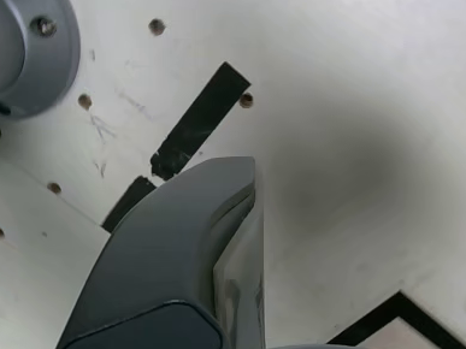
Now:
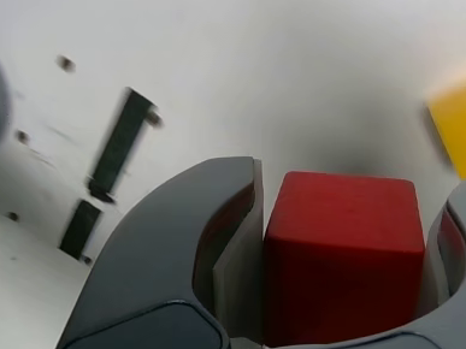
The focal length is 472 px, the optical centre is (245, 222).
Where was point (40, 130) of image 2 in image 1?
[108, 96]
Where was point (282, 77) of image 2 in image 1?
[397, 72]
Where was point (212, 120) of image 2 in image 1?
[310, 108]
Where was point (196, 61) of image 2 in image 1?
[309, 44]
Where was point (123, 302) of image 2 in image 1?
on the gripper
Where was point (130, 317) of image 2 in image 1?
on the gripper
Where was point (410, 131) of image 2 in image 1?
out of view
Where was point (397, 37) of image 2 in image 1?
out of view
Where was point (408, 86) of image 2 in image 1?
out of view
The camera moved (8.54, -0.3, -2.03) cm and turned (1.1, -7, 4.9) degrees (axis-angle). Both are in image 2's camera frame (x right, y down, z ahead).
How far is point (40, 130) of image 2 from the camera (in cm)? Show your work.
Same point in image 1: (108, 96)
Lens distortion: small
Without the rotation = (108, 96) rotated by (-1.1, 7, -4.9) degrees = (160, 118)
Parallax in x = 160 - 40 = 120 px
Pixels from centre = 160 - 245 = -85 px
Depth = (focal length * move right - pixels from centre * move ahead) / parallax = (472 * 8.54 - (-85) * (-2.03)) / 120 = (4030.88 - 172.55) / 120 = 3858.33 / 120 = 32.2 cm
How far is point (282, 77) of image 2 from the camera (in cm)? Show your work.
Same point in image 1: (397, 72)
Lens distortion: small
Without the rotation = (397, 72) rotated by (-1.1, 7, -4.9) degrees = (448, 60)
Parallax in x = 448 - 282 = 166 px
Pixels from centre = 448 - 245 = 203 px
Depth = (focal length * move right - pixels from centre * move ahead) / parallax = (472 * 8.54 - 203 * (-2.03)) / 166 = (4030.88 - (-412.09)) / 166 = 4442.97 / 166 = 26.8 cm
